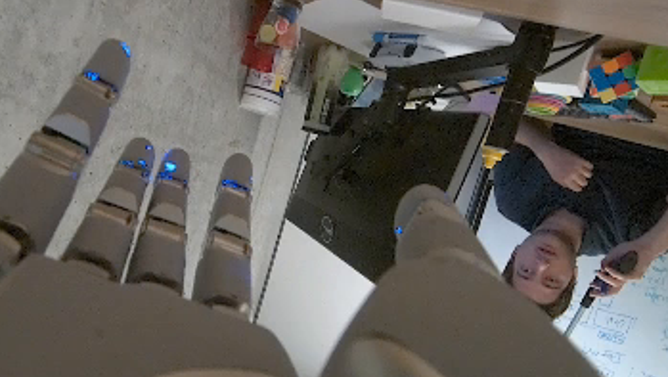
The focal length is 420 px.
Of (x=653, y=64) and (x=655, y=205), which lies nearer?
(x=653, y=64)

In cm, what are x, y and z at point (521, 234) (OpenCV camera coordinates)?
(78.8, 18.6, 210.5)

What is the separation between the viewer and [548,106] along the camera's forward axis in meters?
0.944

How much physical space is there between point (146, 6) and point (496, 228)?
1.863 m

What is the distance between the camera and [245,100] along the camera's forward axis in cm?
107.6

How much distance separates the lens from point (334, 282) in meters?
2.184

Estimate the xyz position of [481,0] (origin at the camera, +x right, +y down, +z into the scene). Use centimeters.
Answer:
(17.6, -21.8, 58.9)

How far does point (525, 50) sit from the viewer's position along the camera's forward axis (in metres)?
0.673

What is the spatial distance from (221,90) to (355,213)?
0.418 meters

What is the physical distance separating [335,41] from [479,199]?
50.22 inches

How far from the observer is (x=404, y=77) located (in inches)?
32.89

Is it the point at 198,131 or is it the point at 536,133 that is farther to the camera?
the point at 536,133

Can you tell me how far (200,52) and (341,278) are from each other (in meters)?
1.559

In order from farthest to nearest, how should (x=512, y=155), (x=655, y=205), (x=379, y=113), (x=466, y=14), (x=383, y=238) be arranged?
(x=512, y=155) > (x=655, y=205) > (x=383, y=238) > (x=379, y=113) > (x=466, y=14)

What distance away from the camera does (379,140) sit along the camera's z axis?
1.063 m

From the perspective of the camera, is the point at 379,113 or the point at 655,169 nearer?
the point at 379,113

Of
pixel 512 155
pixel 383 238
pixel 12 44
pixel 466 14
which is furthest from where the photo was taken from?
pixel 512 155

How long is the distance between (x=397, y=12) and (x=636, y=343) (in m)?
1.924

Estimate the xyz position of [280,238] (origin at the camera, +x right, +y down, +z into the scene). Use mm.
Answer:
(-290, 240, 2209)

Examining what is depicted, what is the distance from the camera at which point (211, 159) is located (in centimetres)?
101.1

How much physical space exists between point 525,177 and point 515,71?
38.06 inches

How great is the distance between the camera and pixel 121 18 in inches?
20.81

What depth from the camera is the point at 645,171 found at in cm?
141.9
